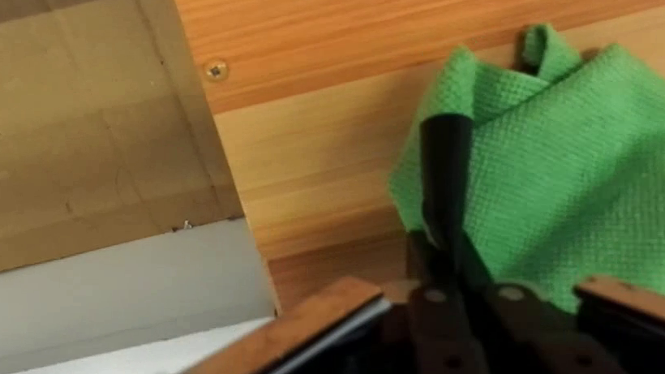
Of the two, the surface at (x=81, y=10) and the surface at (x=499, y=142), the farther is the surface at (x=81, y=10).
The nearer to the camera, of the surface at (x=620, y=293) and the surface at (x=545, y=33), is the surface at (x=620, y=293).
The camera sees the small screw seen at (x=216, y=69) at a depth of 7.9 inches.
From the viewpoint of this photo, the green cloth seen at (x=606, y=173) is 7.4 inches away.
